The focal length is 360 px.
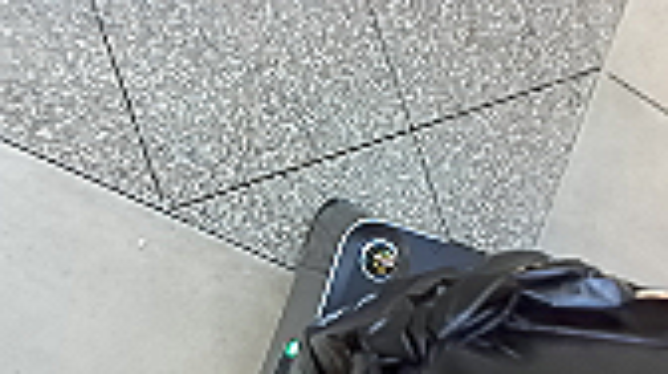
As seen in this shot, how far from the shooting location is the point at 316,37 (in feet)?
2.680

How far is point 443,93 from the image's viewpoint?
87.3 centimetres

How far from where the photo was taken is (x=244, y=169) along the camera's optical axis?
763mm

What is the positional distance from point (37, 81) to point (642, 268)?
1489mm

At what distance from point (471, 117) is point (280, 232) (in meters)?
0.537

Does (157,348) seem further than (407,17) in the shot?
No

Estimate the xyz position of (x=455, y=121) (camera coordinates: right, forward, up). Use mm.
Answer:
(294, 875, 160)

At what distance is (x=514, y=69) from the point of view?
920 millimetres

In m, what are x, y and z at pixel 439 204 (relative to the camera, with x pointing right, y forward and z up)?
(0.249, 0.853, -0.042)

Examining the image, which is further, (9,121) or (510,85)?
(510,85)

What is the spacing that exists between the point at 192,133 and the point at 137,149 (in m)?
0.112

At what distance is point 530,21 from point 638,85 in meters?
0.369

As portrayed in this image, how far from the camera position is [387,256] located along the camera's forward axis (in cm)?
49.1

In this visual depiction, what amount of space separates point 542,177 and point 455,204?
258 mm

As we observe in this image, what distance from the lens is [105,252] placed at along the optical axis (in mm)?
704

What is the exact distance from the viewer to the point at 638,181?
3.218 feet

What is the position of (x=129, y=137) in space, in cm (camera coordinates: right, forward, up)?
(-41.2, 72.6, 10.1)

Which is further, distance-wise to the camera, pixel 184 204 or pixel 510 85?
pixel 510 85

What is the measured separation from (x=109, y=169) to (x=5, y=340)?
0.361 m

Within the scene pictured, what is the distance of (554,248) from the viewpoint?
3.004 feet

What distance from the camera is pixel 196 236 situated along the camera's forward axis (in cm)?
73.5
